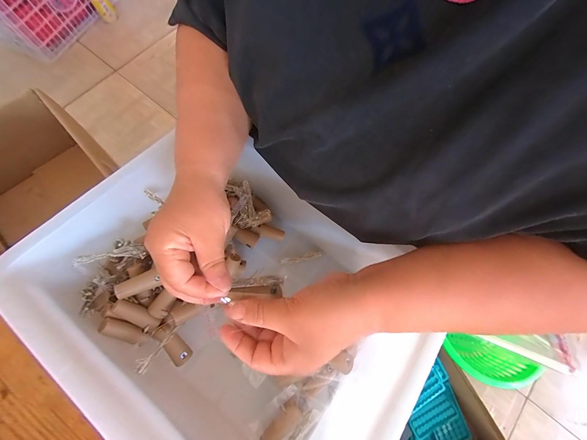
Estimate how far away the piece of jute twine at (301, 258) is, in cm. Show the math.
Edge pixels: (280, 263), (321, 253)
True size: about 6.1 cm
Size in pixels = sqrt((321 - 280)^2 + (263 - 253)^2) = 42 px
Focal length: about 250 px
Depth = focal length * true size / size in pixels = 250 * 6.1 / 42 = 36.3 cm
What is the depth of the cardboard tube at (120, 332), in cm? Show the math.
Edge pixels: (99, 323), (148, 339)
True size: about 5.7 cm
Size in pixels = sqrt((148 - 99)^2 + (339 - 323)^2) = 52 px
Depth = focal length * true size / size in pixels = 250 * 5.7 / 52 = 27.4 cm
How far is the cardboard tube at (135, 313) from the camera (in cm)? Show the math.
Edge pixels: (114, 303), (158, 326)
True size: about 5.5 cm
Size in pixels = sqrt((158 - 114)^2 + (326 - 303)^2) = 50 px
Depth = focal length * true size / size in pixels = 250 * 5.5 / 50 = 27.5 cm
